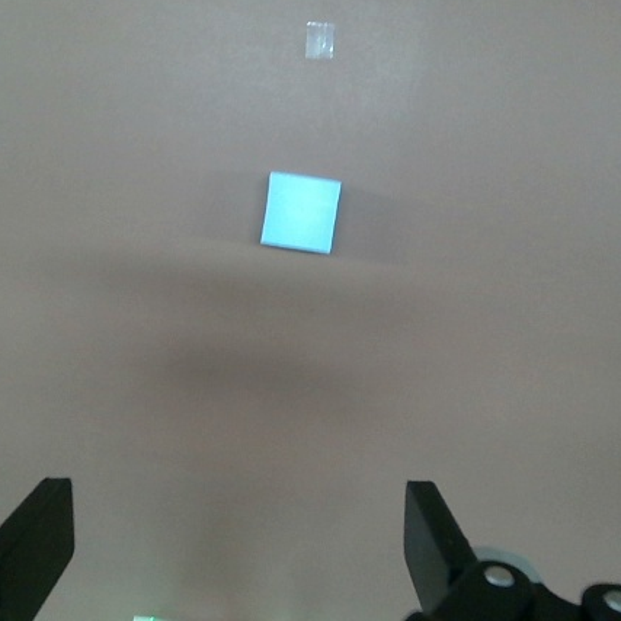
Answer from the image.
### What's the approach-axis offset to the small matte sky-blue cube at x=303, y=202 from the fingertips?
334 millimeters.

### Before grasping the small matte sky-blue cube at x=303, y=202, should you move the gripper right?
Yep.

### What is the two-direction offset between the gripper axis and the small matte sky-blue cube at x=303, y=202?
33 millimeters to the right, 99 millimeters up.

